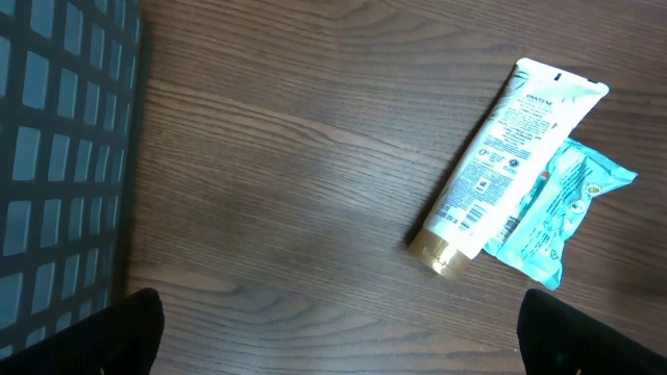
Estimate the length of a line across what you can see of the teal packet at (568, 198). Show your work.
True span ≈ 11.8 cm
Opposite edges: (519, 270), (600, 154)
Span in the image = sqrt((600 - 519)^2 + (270 - 154)^2) = 141 px
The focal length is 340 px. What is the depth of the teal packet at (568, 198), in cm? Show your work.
Distance from the camera = focal length * true span / span in the image = 340 * 11.8 / 141 = 28.5 cm
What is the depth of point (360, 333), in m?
0.31
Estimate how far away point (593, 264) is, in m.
0.32
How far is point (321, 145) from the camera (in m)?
0.31
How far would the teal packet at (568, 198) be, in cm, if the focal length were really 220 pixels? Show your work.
Distance from the camera = focal length * true span / span in the image = 220 * 11.8 / 141 = 18.4 cm
